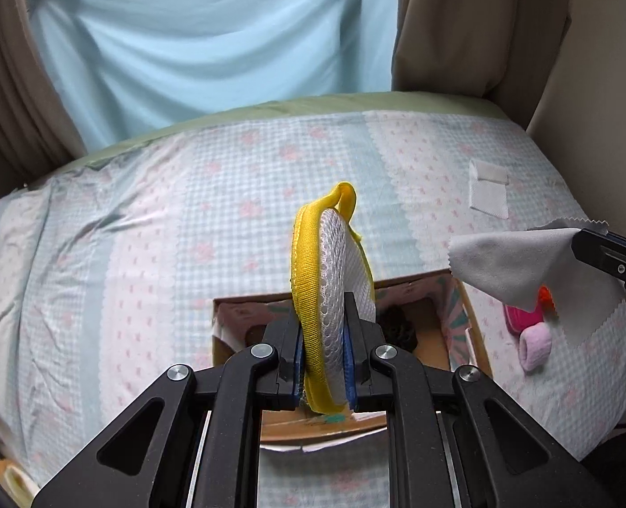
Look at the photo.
Relative to the camera, the spot at (177, 318) sits at a depth of forty-one centimetres.
How much farther the spot at (466, 177) is than the spot at (344, 199) from the camera: thirty-seven centimetres.
Of the spot at (267, 268) and the spot at (354, 86), the camera is farther from the spot at (354, 86).
The estimated depth of the spot at (436, 401) from the camera is six centimetres.
The estimated depth of the spot at (204, 77) from the camera is seventy-four centimetres.
